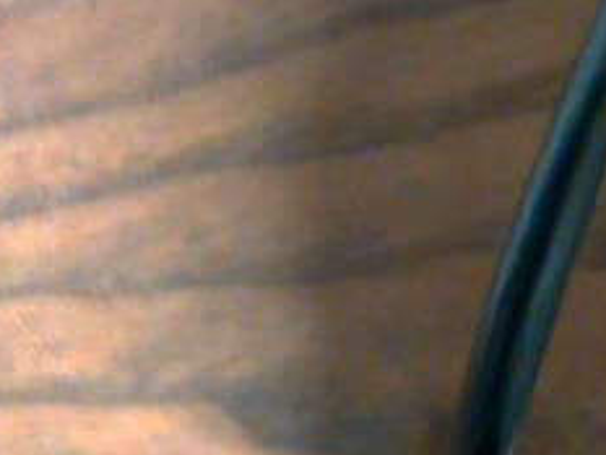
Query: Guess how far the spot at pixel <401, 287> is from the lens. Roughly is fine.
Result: The depth at the spot at pixel <401, 287> is 91 millimeters.
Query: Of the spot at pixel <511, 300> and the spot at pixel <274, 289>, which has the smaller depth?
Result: Of the spot at pixel <274, 289> and the spot at pixel <511, 300>, the one nearer the lens is the spot at pixel <511, 300>.
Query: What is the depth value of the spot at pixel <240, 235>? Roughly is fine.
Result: From where the picture was taken, the spot at pixel <240, 235> is about 99 millimeters away.
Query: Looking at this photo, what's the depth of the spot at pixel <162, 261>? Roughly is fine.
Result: The spot at pixel <162, 261> lies at roughly 105 millimeters from the camera.
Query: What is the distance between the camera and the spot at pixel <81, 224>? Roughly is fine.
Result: Measured from the camera, the spot at pixel <81, 224> is 110 millimeters away.
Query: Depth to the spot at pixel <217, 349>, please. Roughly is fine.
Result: The depth of the spot at pixel <217, 349> is 104 millimeters.
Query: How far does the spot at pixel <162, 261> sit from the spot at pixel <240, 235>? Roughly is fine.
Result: Taking depth into account, the spot at pixel <240, 235> and the spot at pixel <162, 261> are 12 millimeters apart.
